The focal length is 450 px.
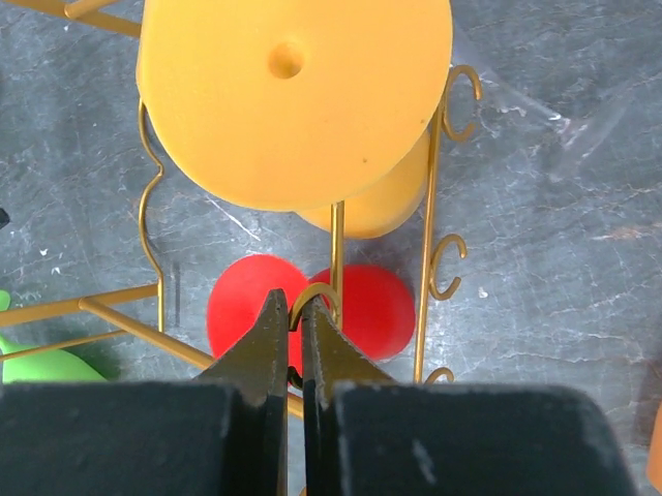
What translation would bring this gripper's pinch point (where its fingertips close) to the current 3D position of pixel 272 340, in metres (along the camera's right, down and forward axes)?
(-0.002, 0.003, -0.050)

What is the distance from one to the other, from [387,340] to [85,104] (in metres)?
0.370

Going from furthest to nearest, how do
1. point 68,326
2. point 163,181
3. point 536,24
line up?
point 68,326 → point 163,181 → point 536,24

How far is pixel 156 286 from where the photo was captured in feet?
1.459

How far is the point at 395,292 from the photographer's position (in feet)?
1.203

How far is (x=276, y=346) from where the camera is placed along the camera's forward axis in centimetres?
9.6

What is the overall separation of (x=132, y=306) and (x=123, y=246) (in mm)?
63

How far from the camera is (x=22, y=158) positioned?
45.7 centimetres

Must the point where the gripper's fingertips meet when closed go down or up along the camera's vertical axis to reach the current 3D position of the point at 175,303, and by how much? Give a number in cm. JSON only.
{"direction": "down", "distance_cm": 3.9}

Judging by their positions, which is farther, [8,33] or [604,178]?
[8,33]

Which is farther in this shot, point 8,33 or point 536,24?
point 8,33

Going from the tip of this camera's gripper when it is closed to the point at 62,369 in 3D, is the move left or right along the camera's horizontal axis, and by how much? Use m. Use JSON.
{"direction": "left", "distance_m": 0.260}

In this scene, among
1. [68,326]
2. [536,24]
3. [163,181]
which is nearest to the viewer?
[536,24]

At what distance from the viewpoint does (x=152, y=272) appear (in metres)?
0.446

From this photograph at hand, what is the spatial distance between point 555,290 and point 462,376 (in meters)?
0.106

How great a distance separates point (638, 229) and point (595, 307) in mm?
67

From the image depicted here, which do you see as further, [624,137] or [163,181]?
[163,181]

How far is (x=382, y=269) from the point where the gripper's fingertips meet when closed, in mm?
242

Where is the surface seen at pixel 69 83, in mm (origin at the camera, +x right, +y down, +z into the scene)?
(-263, -166, 432)

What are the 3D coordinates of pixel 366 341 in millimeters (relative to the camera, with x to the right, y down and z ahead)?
(26, 71, 341)

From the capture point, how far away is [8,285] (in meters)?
0.488

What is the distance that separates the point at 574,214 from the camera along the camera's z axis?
1.183 feet

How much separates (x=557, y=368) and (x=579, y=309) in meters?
0.053

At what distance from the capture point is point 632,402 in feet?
1.228

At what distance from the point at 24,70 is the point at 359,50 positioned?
45.9 centimetres

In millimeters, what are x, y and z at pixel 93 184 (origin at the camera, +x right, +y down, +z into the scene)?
(-245, -66, 444)

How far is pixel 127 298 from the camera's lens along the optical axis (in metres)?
0.434
